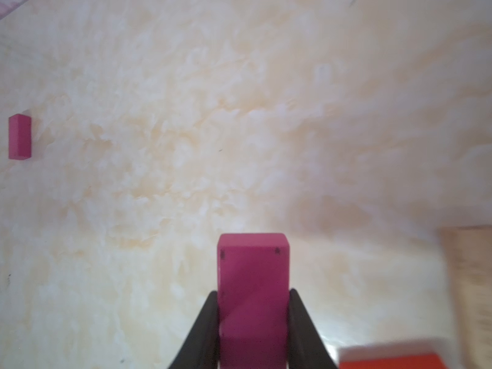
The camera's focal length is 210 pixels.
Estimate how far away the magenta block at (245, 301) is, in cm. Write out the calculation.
Physical span ~ 2.7 cm
Opposite edges: (218, 301), (288, 301)
Apparent span = 288 - 218 = 70 px
Distance = focal length * physical span / apparent span = 210 * 2.7 / 70 = 8.1 cm
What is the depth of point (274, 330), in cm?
8.2
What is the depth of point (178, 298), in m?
0.201
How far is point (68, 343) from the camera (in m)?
0.264
